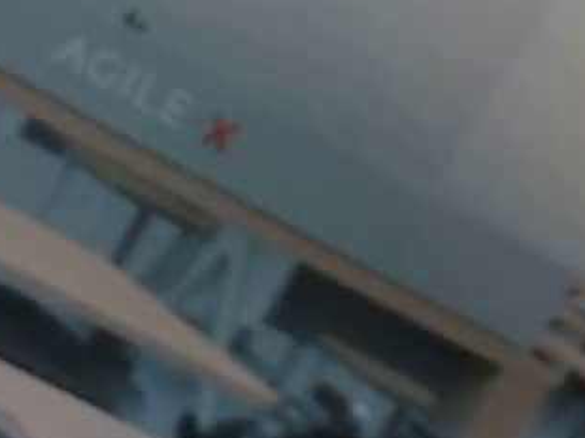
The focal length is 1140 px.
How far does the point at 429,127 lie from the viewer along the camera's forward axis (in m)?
0.133

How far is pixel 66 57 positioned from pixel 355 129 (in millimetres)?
35

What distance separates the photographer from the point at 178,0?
13.4 centimetres

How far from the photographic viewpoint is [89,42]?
13.5 centimetres

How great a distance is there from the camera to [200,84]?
134 millimetres

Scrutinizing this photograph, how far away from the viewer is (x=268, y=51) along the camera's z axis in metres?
0.134

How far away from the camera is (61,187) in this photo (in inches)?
5.27

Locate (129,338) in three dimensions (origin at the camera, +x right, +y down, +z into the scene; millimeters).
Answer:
(-19, 14, 133)

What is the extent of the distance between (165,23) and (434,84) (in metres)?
0.032

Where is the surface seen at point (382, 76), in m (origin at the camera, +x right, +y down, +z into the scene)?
(0.010, -0.016, 0.133)

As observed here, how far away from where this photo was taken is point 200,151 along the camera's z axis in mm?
134

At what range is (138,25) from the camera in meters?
0.134

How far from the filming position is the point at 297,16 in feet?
0.439

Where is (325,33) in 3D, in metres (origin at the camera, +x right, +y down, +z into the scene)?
(0.004, -0.021, 0.134)
